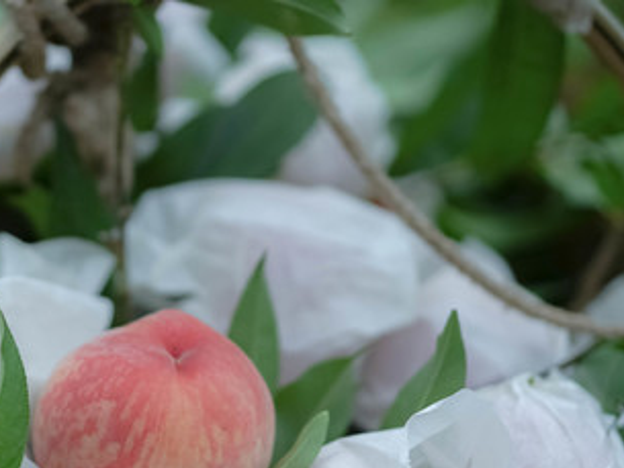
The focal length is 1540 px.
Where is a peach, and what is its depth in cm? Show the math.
Pixel: (156, 422)
Edges: (33, 434), (273, 411)
Apparent size = √((273 − 33)² + (434 − 411)²) = 241 px
True size ≈ 7.7 cm
Distance from the camera = focal length × true size / apparent size = 1540 × 7.7 / 241 = 49.2 cm
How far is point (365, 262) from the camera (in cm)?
62.2
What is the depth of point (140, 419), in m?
0.48
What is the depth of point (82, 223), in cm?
62.1
